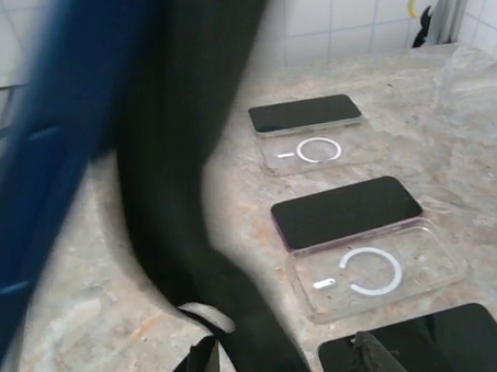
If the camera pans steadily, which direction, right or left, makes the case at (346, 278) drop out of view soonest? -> Left
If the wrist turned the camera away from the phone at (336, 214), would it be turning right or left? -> Left
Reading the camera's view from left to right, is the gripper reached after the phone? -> No
